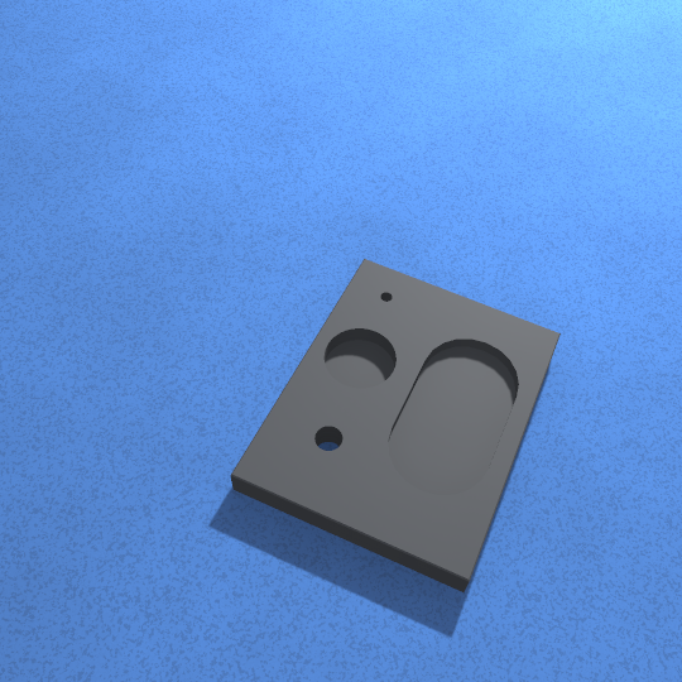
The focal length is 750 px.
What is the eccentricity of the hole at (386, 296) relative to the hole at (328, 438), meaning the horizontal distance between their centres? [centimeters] 6.9
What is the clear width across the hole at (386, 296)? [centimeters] 0.5
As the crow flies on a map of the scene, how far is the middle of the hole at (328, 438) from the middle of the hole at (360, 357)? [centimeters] 3.7
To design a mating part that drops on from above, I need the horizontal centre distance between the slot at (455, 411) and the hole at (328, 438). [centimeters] 4.9
